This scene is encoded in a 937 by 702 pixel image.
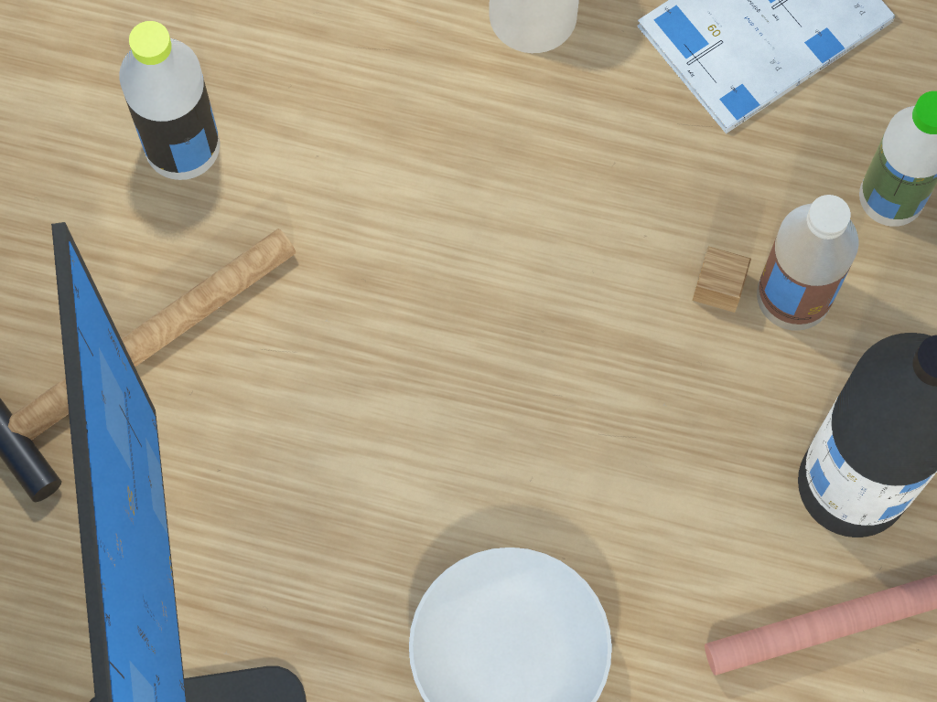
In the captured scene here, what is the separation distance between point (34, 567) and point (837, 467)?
2.027 ft

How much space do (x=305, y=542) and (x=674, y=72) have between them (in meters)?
0.505

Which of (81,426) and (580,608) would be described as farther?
(580,608)

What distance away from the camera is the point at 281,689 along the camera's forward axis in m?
1.550

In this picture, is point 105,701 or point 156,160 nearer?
point 105,701

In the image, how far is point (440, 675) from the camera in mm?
1552

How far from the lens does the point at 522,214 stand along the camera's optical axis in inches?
66.41

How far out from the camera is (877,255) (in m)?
1.676

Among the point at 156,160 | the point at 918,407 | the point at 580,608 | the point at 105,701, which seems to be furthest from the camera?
the point at 156,160

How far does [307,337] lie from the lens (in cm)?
165.2

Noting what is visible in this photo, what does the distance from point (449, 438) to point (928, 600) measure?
1.276 ft

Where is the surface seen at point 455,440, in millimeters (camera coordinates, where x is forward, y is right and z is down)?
(1624, -10, 71)

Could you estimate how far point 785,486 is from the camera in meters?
1.613

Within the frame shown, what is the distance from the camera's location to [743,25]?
5.679ft

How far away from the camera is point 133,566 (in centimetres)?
127.8

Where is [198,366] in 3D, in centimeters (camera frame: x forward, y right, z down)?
(164.3, -21.6, 1.3)

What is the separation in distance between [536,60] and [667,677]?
530 millimetres
